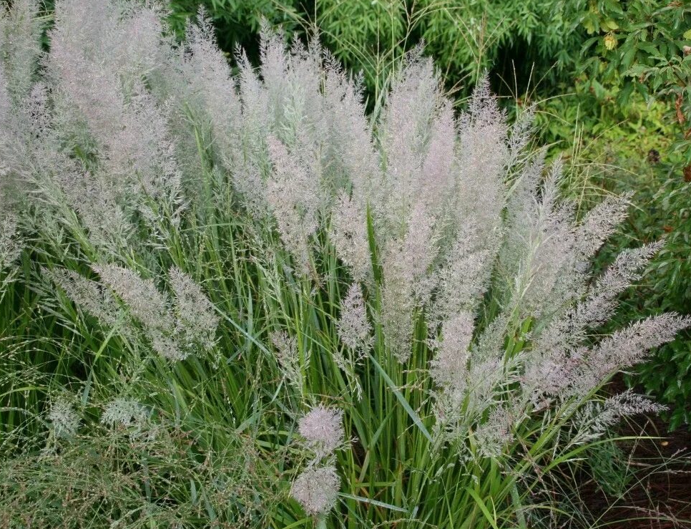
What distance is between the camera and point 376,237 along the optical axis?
2.57m

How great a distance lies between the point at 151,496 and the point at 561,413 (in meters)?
1.26

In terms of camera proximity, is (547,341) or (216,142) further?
(216,142)

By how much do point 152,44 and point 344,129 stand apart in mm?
773

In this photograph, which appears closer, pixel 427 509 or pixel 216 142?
pixel 427 509

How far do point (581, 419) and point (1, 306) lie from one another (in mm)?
2176

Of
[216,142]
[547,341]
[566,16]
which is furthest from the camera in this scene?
[566,16]

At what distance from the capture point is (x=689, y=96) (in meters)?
3.08

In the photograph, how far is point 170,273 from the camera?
2.33 metres

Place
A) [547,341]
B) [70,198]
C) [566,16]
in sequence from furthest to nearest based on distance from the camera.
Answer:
1. [566,16]
2. [70,198]
3. [547,341]

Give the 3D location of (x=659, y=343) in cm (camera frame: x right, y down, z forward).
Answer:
(83, 21, 217)

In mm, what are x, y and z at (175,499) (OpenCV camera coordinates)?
(-497, 686, 2400)

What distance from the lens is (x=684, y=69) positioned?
10.2 feet

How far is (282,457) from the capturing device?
2260 mm

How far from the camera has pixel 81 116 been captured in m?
2.99

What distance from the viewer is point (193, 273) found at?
9.37 feet

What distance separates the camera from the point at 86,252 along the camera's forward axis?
2.76m

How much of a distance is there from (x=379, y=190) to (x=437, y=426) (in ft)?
2.59

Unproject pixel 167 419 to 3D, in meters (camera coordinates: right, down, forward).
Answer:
(-0.55, 0.48, 2.53)

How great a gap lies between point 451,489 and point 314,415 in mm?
603

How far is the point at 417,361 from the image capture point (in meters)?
2.50

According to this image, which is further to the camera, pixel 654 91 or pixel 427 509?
pixel 654 91

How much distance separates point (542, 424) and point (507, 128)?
1.07 metres
